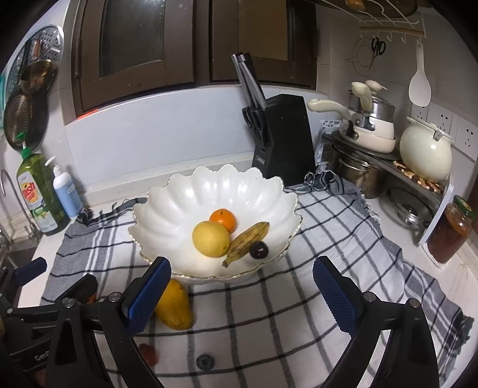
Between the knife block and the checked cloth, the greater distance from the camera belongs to the knife block.
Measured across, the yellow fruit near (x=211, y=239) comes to 0.057 metres.
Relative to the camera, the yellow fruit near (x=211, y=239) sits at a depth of 0.254 metres.
